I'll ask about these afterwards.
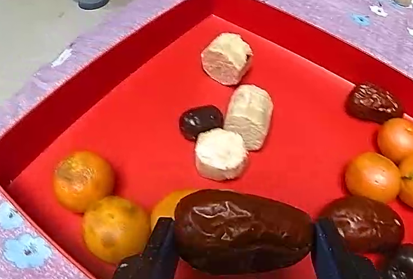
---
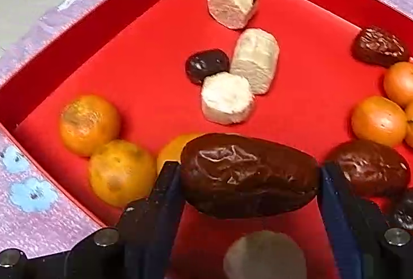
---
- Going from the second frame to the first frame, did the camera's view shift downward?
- no
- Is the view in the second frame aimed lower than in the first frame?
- yes
